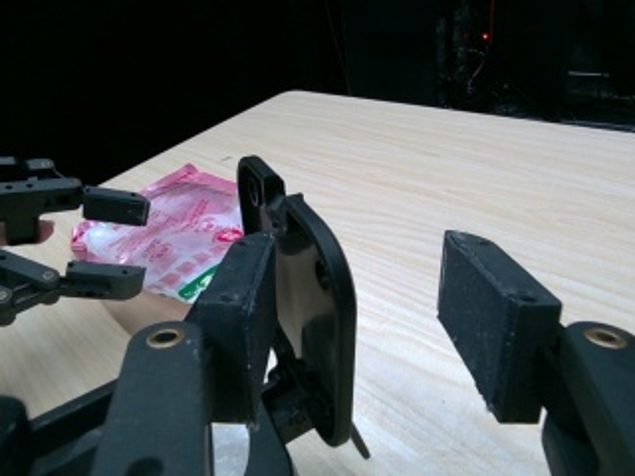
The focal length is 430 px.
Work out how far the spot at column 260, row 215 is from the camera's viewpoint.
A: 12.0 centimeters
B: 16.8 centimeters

A

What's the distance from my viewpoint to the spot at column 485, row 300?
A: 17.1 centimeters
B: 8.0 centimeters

B

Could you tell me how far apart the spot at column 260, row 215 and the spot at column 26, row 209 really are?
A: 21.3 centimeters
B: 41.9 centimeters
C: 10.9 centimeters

A

